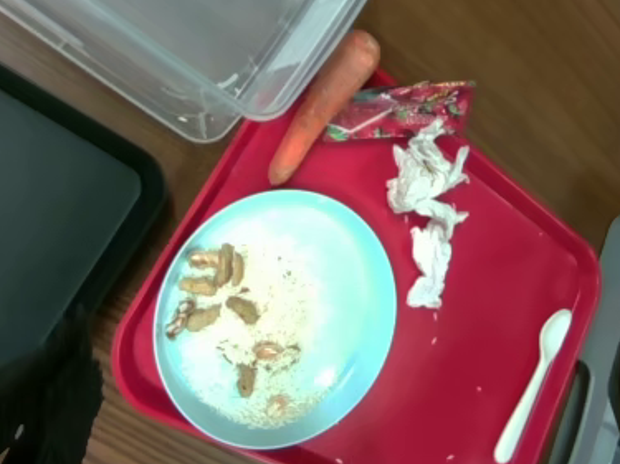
Would taping a card over the left half of the image leave the large red serving tray @ 429,418 mostly uncovered?
Answer:
Yes
Pulling the white tissue toward the side edge of the photo it's closest to: right or left?
Answer:
Right
Measuring x from the photo's centre, increasing to the left, is the large red serving tray @ 429,418's horizontal error positive or negative?
Answer:
Negative
